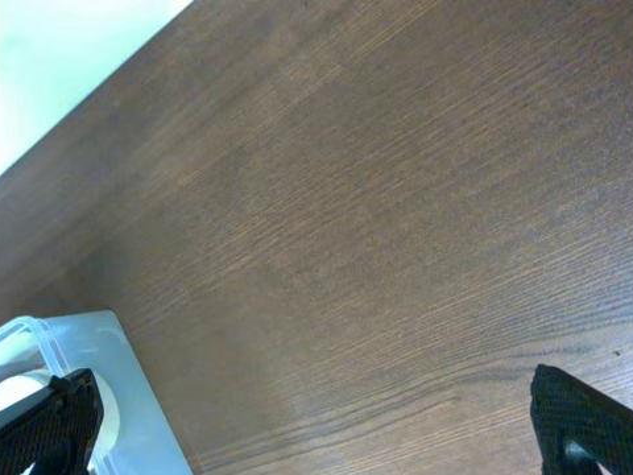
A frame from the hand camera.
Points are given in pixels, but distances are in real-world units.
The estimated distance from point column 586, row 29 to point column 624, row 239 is 14.7 centimeters.
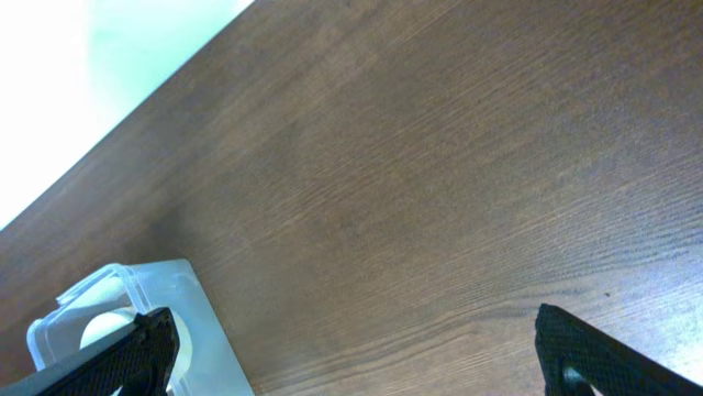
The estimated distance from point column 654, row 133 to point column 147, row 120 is 54.5 centimeters.
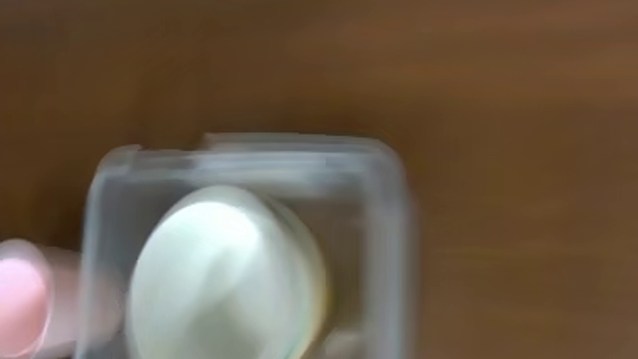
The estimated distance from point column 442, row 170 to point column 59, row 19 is 36.7 centimeters.
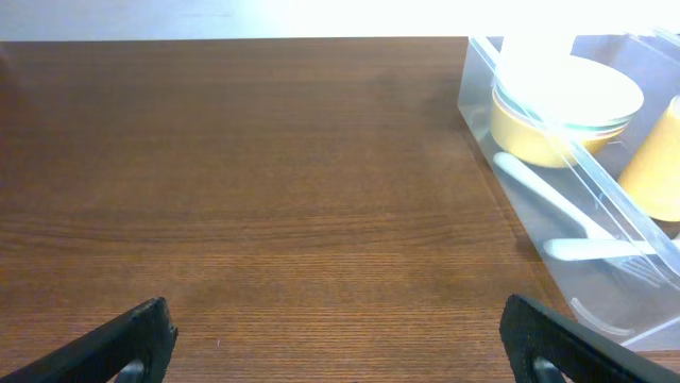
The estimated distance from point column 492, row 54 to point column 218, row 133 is 29.0 centimeters.
